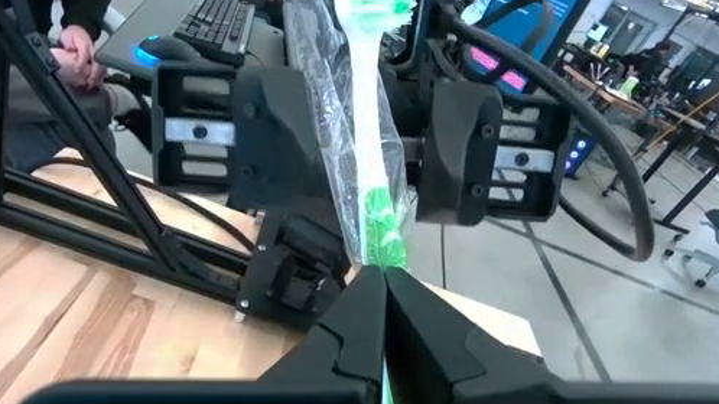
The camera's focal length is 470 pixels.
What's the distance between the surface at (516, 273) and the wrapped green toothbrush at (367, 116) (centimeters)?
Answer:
About 291.1 centimeters apart.
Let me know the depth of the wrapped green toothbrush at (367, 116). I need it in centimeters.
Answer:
Somewhere near 10.1 centimeters.
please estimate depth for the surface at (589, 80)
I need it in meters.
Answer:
Somewhere near 5.290 meters.
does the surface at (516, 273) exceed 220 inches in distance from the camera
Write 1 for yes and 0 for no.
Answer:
0
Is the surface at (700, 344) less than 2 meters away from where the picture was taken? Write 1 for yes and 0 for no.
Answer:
0
